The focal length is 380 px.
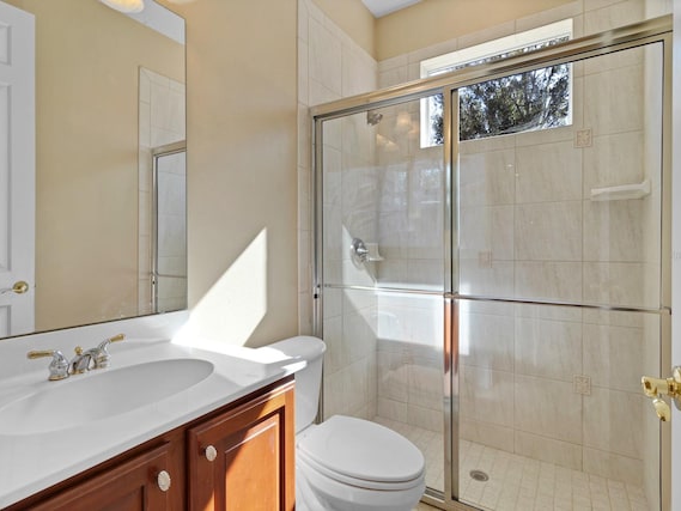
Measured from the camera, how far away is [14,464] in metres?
0.62

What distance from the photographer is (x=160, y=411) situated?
0.83 meters

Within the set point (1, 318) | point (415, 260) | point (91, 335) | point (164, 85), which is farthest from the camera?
point (415, 260)

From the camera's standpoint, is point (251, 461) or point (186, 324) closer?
point (251, 461)

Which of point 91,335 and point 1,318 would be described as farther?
point 91,335

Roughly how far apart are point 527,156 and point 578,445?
1498 millimetres

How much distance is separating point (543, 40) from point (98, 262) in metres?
2.56

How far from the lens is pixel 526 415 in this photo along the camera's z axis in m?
2.07

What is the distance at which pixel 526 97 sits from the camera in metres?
1.88

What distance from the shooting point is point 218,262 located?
160 cm

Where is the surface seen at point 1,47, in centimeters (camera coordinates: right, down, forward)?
(-92, -57, 100)

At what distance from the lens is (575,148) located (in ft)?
6.08

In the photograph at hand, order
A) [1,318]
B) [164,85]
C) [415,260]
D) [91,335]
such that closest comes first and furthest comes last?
1. [1,318]
2. [91,335]
3. [164,85]
4. [415,260]

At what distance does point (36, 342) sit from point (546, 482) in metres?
2.28

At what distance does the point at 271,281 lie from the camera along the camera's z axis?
71.5 inches

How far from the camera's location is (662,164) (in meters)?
1.40

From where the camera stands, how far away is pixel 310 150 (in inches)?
80.3

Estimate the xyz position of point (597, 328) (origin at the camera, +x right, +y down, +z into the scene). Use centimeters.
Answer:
(124, 35, 185)

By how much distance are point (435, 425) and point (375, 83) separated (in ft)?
7.31

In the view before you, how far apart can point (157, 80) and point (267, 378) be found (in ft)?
3.79

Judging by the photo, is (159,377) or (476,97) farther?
(476,97)

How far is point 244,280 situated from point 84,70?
946mm

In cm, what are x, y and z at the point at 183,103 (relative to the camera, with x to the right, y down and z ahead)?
(-62, -60, 148)
